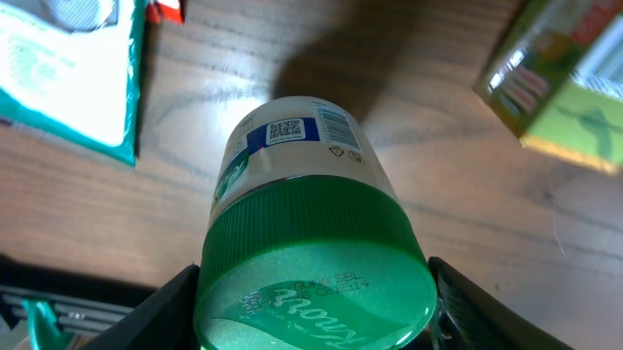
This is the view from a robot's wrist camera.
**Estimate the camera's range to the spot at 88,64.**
about 14.7 centimeters

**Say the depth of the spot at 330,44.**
about 15.0 centimeters

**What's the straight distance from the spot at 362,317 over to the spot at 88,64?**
about 16.1 centimeters

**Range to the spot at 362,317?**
about 8.1 centimeters

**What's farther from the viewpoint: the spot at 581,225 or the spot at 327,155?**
the spot at 581,225

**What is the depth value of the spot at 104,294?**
about 27.5 centimeters

